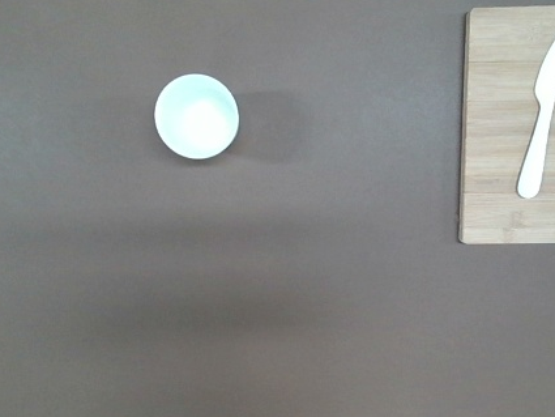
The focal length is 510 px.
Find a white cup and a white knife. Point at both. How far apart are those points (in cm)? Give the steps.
White cup: at (197, 116), depth ≈ 50.4 cm
White knife: at (551, 69), depth ≈ 50.8 cm
Difference across the image ≈ 36.0 cm
Depth difference = 50.8 - 50.4 = 0.4 cm
Distance = √(difference across the image² + depth difference²) = √(36.0² + 0.4²) = 36.0 cm
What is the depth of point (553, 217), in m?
0.54
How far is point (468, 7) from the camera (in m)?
0.51
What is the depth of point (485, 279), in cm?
56.1
